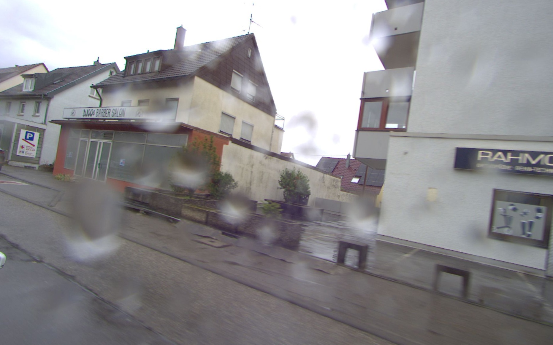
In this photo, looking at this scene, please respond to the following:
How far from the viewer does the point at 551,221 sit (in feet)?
24.7

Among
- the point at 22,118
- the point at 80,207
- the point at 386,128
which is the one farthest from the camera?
the point at 22,118

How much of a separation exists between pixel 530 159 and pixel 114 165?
17059 mm

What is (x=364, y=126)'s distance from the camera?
14260 mm

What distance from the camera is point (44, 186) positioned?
42.2 feet

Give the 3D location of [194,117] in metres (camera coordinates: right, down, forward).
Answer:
(-4.42, -2.86, 15.96)

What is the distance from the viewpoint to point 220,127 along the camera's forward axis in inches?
694

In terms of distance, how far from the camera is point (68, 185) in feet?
46.6

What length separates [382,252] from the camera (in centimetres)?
957

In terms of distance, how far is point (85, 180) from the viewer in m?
15.2

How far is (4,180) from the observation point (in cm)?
1313

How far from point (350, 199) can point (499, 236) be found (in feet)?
69.7

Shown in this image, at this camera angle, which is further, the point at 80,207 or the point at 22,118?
the point at 22,118

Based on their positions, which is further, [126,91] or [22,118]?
[22,118]

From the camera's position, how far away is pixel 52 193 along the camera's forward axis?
11.3 meters

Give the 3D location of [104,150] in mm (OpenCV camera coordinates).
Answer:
(-9328, -1140, 16037)

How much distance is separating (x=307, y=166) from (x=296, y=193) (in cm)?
547

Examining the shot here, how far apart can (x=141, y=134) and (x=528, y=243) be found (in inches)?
605

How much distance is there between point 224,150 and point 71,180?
29.5 feet

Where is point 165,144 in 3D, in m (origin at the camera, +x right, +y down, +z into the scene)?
(-4.98, -1.20, 13.31)

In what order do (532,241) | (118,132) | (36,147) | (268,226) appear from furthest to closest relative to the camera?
(36,147) → (118,132) → (532,241) → (268,226)

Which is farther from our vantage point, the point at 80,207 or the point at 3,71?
the point at 3,71

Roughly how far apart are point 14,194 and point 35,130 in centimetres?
1883
